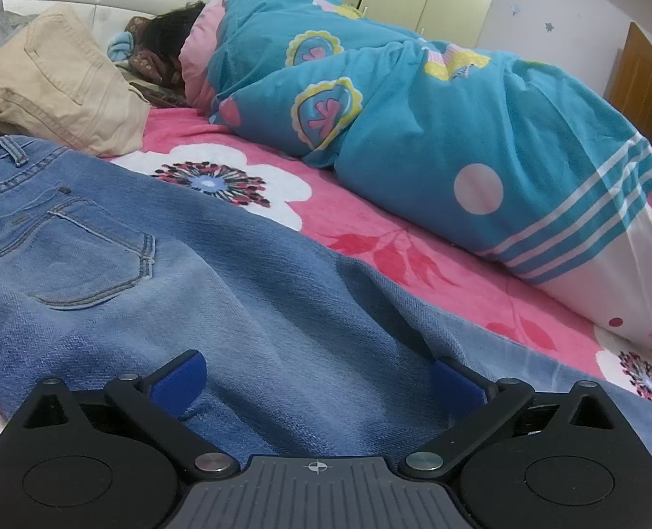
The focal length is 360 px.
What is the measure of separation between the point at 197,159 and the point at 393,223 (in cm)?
25.3

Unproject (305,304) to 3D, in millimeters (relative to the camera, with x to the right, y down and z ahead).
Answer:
(-11, 20, 183)

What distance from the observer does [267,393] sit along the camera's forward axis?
0.140 metres

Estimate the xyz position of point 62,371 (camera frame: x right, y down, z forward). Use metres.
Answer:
(-0.095, 0.038, 0.099)

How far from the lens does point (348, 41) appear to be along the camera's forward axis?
56.3 cm

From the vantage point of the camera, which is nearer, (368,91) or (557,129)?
(557,129)

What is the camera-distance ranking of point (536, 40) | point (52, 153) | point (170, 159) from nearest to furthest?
point (52, 153) < point (170, 159) < point (536, 40)

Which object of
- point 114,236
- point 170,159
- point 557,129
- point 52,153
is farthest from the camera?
point 170,159

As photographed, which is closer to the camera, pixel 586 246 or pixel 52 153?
pixel 52 153

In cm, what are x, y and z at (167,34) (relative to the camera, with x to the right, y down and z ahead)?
(-37.0, -54.9, 66.1)

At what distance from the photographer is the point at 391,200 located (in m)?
0.439

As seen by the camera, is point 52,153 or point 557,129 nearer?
point 52,153

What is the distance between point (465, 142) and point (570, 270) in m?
0.194

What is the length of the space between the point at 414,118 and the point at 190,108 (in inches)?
16.61

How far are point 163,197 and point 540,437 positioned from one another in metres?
0.254

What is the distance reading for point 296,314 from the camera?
18.2 cm

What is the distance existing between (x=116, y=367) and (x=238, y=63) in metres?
0.600

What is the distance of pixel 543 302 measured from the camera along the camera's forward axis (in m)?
0.385

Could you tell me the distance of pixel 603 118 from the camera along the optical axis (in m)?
0.295

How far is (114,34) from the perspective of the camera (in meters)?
0.662

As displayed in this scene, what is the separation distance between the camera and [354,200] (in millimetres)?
453

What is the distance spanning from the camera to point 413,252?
0.382 m

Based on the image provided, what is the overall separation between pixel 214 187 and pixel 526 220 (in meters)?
0.337
